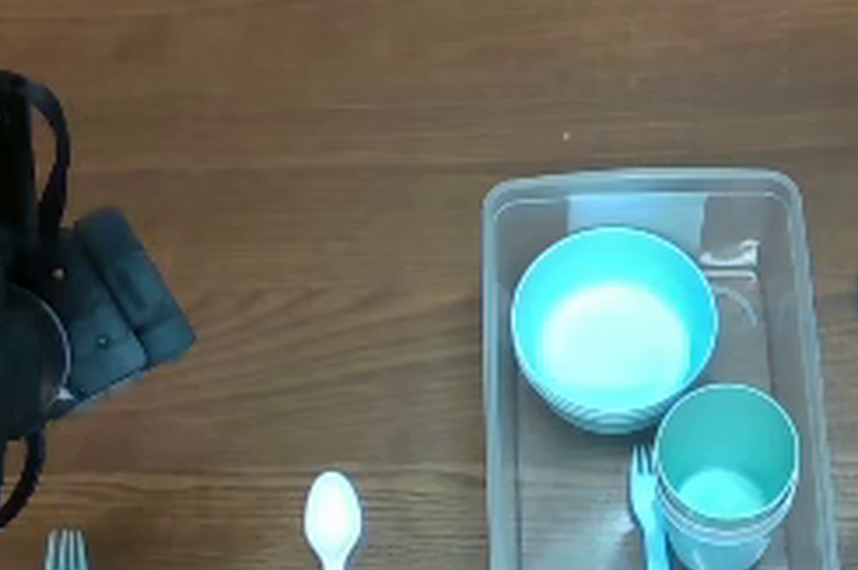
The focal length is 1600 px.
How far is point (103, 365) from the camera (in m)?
0.659
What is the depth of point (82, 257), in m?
0.653
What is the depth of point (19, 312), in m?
0.516
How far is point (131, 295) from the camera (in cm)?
67.8
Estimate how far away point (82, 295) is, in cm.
65.4
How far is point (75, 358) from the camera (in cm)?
65.6
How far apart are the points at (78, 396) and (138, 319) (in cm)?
4.4
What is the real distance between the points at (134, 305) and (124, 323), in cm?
2.2
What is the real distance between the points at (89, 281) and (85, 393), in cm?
4.6
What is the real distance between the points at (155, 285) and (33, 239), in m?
0.115
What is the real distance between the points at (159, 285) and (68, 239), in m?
0.043
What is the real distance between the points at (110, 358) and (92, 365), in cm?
0.8
